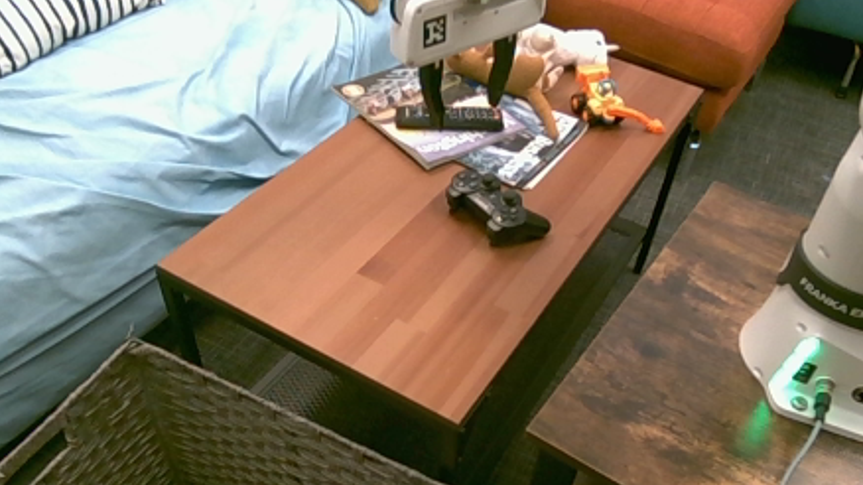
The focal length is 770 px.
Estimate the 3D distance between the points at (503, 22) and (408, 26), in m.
0.132
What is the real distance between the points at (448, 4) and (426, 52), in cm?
5.4
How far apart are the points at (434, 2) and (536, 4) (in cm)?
15.2
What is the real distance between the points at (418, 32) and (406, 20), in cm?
1.8
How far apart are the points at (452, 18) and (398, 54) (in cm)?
7.0
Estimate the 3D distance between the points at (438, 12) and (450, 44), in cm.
4.3
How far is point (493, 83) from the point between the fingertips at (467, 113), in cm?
4.9
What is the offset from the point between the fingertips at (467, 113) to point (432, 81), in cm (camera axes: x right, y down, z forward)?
-4.2, -1.6, -7.6
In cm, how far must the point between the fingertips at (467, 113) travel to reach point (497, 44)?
9.1
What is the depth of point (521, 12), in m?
0.904
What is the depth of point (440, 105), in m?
0.925
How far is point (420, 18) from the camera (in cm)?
82.2
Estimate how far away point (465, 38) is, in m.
0.876
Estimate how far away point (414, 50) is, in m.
0.842
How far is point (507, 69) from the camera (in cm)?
95.7
